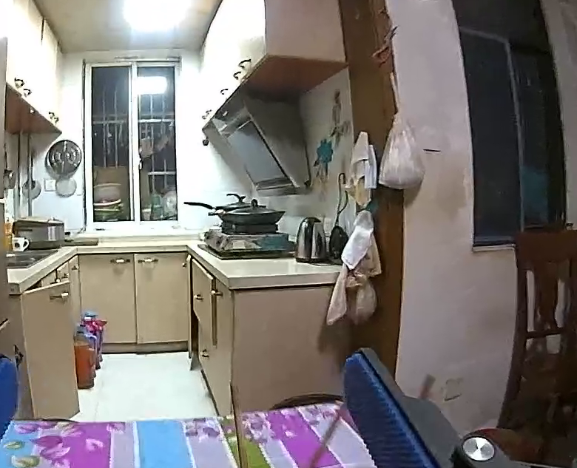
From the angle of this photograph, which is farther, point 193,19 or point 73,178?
point 73,178

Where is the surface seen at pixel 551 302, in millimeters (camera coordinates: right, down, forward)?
(1231, 306, 1828)

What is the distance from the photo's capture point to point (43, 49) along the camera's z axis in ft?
7.75

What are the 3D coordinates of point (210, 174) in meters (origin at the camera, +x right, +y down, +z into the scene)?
(-0.603, -0.462, 3.503)

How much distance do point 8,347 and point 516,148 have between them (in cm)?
215.7

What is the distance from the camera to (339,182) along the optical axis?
204.9cm

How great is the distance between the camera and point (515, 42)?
1.93 metres

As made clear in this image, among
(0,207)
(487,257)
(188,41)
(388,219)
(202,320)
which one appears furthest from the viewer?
(188,41)

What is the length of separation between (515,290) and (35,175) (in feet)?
10.70

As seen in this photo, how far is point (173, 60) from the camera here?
3443mm

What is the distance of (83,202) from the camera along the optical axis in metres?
3.27

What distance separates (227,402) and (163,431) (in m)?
1.30

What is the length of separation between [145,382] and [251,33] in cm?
201.9

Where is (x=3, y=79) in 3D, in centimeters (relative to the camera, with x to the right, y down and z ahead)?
(-77.3, -44.1, 103.4)

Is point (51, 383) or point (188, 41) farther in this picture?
point (188, 41)

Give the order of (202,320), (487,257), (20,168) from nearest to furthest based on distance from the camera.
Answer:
(487,257), (202,320), (20,168)

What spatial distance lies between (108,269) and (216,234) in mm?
909

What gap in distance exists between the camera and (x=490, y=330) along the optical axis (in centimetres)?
181.3

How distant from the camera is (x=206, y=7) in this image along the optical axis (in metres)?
2.63

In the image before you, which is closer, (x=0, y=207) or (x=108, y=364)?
(x=0, y=207)

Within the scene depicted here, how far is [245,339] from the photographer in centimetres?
174.2

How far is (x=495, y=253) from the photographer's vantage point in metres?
1.79

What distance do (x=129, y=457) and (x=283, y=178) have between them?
2.05 meters
